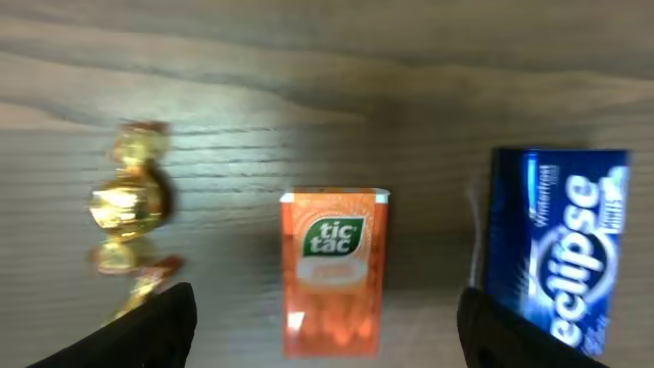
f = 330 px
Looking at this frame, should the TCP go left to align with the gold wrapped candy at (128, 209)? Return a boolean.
true
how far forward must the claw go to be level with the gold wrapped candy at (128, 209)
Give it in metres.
0.030 m
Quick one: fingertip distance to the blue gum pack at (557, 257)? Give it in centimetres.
8.7 cm
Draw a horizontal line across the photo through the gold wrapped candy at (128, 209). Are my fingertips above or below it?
below
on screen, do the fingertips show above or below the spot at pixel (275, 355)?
above
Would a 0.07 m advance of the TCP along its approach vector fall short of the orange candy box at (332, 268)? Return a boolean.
false
